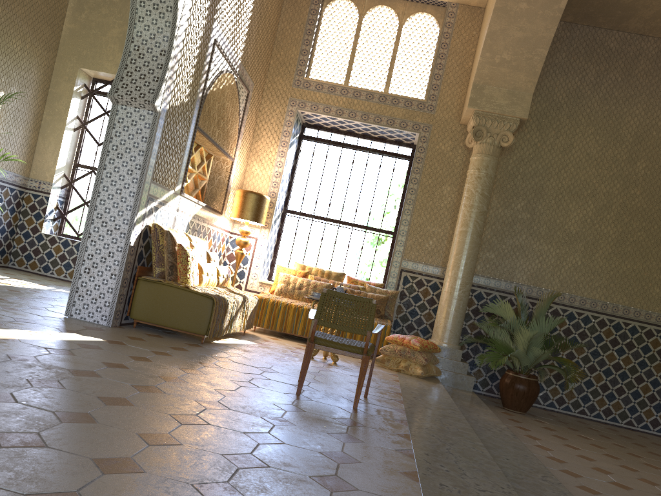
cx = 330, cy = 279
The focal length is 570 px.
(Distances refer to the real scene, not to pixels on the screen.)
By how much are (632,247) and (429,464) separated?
31.9 feet

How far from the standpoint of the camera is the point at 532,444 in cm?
832

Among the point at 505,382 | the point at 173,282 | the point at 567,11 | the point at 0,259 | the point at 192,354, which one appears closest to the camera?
the point at 192,354

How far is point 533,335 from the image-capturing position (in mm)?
10887

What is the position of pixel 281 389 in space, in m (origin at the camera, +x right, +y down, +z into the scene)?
(-0.55, 1.22, 6.37)

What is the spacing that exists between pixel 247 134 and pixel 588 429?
9218 millimetres

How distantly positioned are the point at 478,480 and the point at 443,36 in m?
10.9

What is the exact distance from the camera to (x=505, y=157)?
493 inches

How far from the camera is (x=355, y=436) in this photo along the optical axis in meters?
5.02

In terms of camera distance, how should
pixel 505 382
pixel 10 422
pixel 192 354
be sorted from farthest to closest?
pixel 505 382 → pixel 192 354 → pixel 10 422

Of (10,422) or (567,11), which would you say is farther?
(567,11)

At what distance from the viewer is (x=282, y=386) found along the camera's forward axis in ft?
21.5

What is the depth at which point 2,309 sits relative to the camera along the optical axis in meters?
7.52

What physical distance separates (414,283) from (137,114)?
6.89m

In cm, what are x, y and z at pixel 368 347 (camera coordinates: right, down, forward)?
(43, 77, 658)

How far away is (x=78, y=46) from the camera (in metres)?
13.5

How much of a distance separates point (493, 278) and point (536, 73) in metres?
4.21

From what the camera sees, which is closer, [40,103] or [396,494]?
[396,494]

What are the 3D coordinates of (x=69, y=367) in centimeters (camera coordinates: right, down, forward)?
(-238, 80, 521)

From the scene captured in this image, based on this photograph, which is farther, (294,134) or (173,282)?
(294,134)

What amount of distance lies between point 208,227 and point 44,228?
4856 millimetres

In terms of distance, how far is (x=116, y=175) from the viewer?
26.5 feet

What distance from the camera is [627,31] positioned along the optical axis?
40.5 feet
